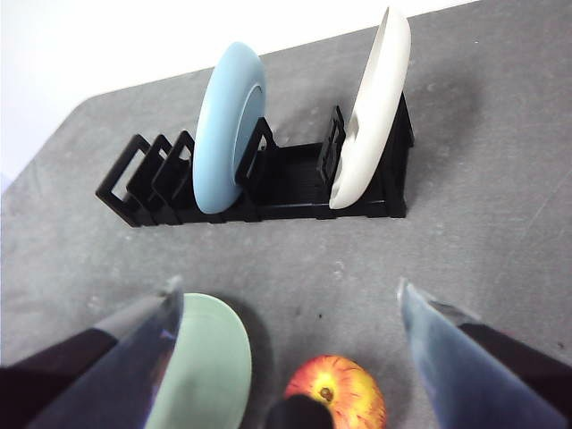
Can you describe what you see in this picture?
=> A black rack holding a blue plate and an off-white plate stands on a grey surface, with a pale green plate and a red and yellow apple nearer your gripper.
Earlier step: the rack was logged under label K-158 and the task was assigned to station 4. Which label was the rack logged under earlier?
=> The rack was logged under label K-158.
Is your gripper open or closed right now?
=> It is open
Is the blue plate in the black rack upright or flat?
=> Upright
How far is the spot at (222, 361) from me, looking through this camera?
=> 0.404 meters.
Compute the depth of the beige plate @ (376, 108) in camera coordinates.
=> 0.310 meters.
